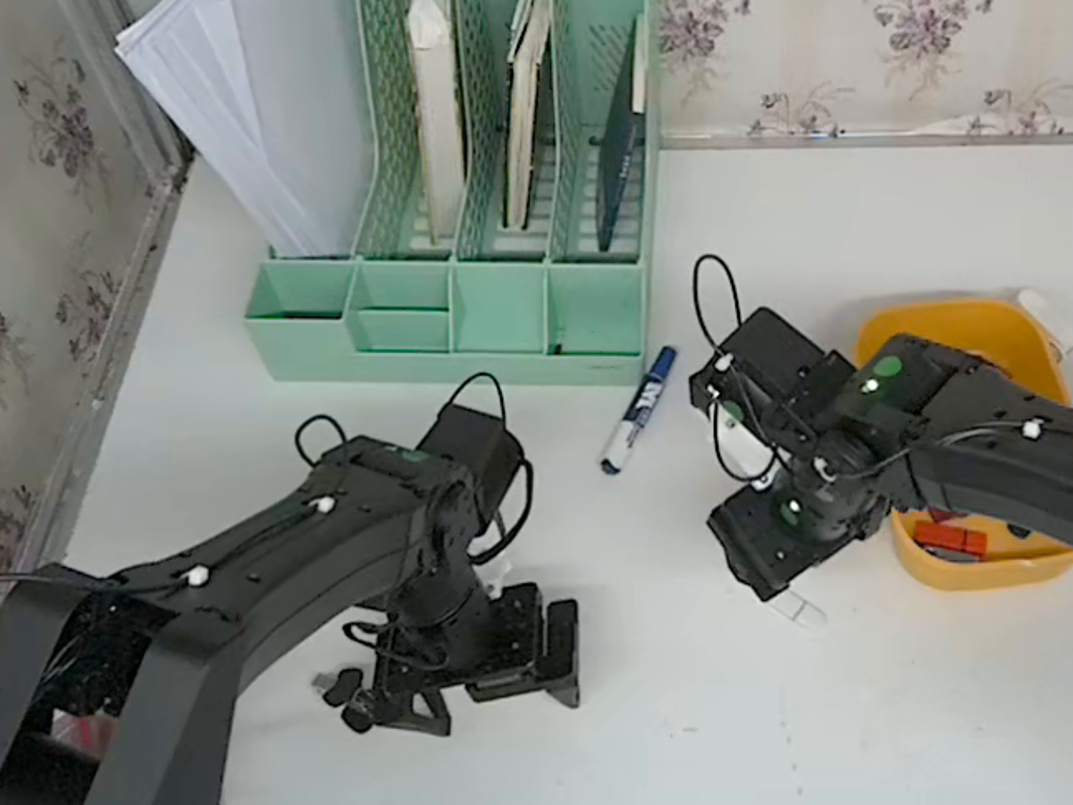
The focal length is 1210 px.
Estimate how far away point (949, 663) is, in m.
0.899
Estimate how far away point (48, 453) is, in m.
1.056
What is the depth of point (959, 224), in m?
1.272
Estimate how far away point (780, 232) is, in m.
1.245
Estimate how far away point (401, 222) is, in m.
1.153
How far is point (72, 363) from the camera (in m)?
1.097
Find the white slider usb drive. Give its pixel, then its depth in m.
(696, 734), 0.859 m
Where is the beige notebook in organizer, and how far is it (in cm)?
(534, 17), 103.0 cm
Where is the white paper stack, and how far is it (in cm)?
(260, 53), 97.1 cm
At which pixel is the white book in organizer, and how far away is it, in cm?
(436, 10), 94.5 cm
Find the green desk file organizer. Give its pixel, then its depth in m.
(504, 236), 1.150 m
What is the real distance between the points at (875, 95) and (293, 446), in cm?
73.7
